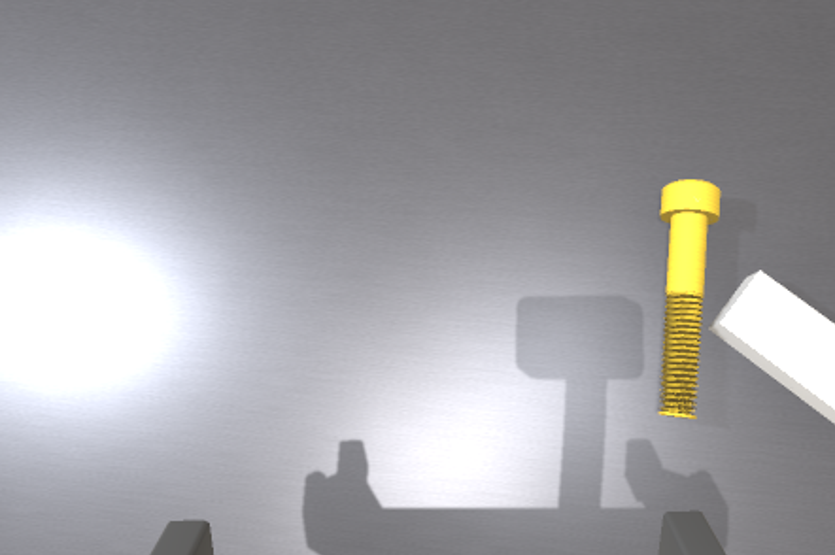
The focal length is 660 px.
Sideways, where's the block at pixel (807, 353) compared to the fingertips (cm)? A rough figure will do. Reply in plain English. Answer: Roughly 15 centimeters to the right for the block at pixel (807, 353).
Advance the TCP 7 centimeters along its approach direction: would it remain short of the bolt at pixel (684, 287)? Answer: yes
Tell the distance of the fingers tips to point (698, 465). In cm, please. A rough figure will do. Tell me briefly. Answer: About 17 centimeters from point (698, 465).
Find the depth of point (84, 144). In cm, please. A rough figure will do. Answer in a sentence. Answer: Point (84, 144) sits about 33 centimeters away.
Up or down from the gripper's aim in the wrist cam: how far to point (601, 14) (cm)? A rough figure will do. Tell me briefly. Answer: 13 centimeters up in the wrist view.
